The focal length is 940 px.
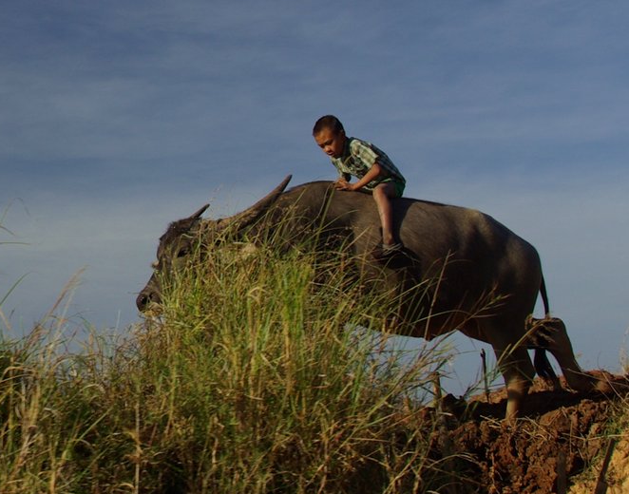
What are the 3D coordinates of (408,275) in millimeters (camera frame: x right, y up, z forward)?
(739, -221, 7439)

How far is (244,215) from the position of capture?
7259mm

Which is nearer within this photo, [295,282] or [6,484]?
[6,484]

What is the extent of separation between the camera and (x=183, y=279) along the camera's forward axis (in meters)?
5.73

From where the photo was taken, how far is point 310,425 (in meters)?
4.34

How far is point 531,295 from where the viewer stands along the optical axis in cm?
806

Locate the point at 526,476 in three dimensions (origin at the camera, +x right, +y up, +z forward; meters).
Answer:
(1.39, -1.50, 6.15)

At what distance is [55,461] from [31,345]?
95cm

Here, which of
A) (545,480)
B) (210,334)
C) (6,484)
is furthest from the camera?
(545,480)

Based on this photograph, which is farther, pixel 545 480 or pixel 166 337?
pixel 545 480

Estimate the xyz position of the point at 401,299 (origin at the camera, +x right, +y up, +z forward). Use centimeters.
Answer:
(67, -40, 722)

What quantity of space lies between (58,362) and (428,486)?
78.6 inches

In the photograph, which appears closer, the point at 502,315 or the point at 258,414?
the point at 258,414

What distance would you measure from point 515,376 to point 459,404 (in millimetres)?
1613

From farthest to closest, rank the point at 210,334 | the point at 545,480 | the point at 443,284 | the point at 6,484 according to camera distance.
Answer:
the point at 443,284 > the point at 545,480 > the point at 210,334 > the point at 6,484

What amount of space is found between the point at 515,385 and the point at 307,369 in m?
3.12

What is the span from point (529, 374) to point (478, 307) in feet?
2.27

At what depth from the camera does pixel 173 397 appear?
444cm

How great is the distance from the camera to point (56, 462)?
407 cm

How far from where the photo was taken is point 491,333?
25.6 feet

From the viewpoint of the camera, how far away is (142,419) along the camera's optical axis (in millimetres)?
4491

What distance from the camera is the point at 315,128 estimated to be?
7843mm

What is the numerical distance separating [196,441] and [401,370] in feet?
3.81
